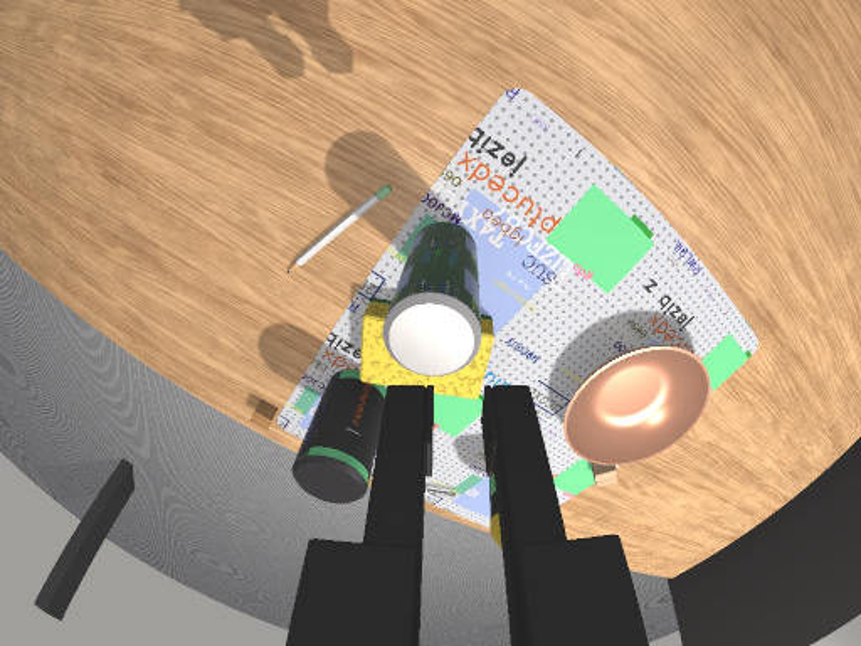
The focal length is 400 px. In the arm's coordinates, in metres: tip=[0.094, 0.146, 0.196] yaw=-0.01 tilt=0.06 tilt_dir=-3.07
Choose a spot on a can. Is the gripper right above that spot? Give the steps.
Can: at (436, 303)
Spot straight below the gripper: (463, 219)
Error right in the picture ≈ -0.012 m
Error up in the picture ≈ -0.005 m
Picture right, in the arm's axes = (cos(yaw), sin(yaw)) = (cos(-0.01), sin(-0.01)) = (1.000, -0.010)
Picture up, in the arm's axes = (-sin(yaw), cos(yaw)) = (0.010, 1.000)
Move = error right * picture right + error up * picture up = -0.012 * (1.000, -0.010) + (-0.005) * (0.010, 1.000) = (-0.012, -0.005) m
New position = tip + move = (0.094, 0.146) + (-0.012, -0.005) = (0.082, 0.141) m
Distance to move = sqrt((-0.012)^2 + (-0.005)^2) = 0.013 m
Lined up (within 0.02 m)? 0.013 < 0.02, so yes
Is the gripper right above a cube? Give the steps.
Cube: at (263, 414)
Spot straight below the gripper: (463, 219)
Error right in the picture ≈ -0.215 m
Error up in the picture ≈ -0.215 m
Picture right, in the arm's axes = (cos(yaw), sin(yaw)) = (cos(-0.01), sin(-0.01)) = (1.000, -0.010)
Picture up, in the arm's axes = (-sin(yaw), cos(yaw)) = (0.010, 1.000)
Move = error right * picture right + error up * picture up = -0.215 * (1.000, -0.010) + (-0.215) * (0.010, 1.000) = (-0.217, -0.213) m
New position = tip + move = (0.094, 0.146) + (-0.217, -0.213) = (-0.123, -0.067) m
Distance to move = sqrt((-0.217)^2 + (-0.213)^2) = 0.304 m
Lined up (within 0.02 m)? 0.304 >= 0.02, so no
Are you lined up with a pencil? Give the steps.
Pencil: at (342, 226)
Spot straight below the gripper: (463, 219)
Error right in the picture ≈ -0.097 m
Error up in the picture ≈ -0.005 m
Picture right, in the arm's axes = (cos(yaw), sin(yaw)) = (cos(-0.01), sin(-0.01)) = (1.000, -0.010)
Picture up, in the arm's axes = (-sin(yaw), cos(yaw)) = (0.010, 1.000)
Move = error right * picture right + error up * picture up = -0.097 * (1.000, -0.010) + (-0.005) * (0.010, 1.000) = (-0.097, -0.004) m
New position = tip + move = (0.094, 0.146) + (-0.097, -0.004) = (-0.003, 0.142) m
Distance to move = sqrt((-0.097)^2 + (-0.004)^2) = 0.097 m
Lined up (within 0.02 m)? 0.097 >= 0.02, so no
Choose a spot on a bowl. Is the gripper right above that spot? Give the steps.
Bowl: at (636, 404)
Spot straight below the gripper: (463, 219)
Error right in the picture ≈ 0.198 m
Error up in the picture ≈ -0.187 m
Picture right, in the arm's axes = (cos(yaw), sin(yaw)) = (cos(-0.01), sin(-0.01)) = (1.000, -0.010)
Picture up, in the arm's axes = (-sin(yaw), cos(yaw)) = (0.010, 1.000)
Move = error right * picture right + error up * picture up = 0.198 * (1.000, -0.010) + (-0.187) * (0.010, 1.000) = (0.196, -0.189) m
New position = tip + move = (0.094, 0.146) + (0.196, -0.189) = (0.290, -0.043) m
Distance to move = sqrt(0.196^2 + (-0.189)^2) = 0.272 m
Lined up (within 0.02 m)? 0.272 >= 0.02, so no
